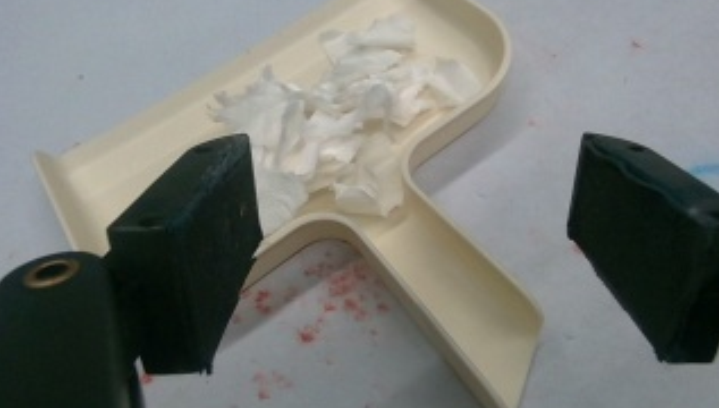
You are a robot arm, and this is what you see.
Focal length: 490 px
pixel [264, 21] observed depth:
23.9 cm
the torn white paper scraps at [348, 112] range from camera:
19.9 cm
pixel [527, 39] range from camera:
20.8 cm
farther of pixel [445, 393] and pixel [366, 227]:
pixel [366, 227]
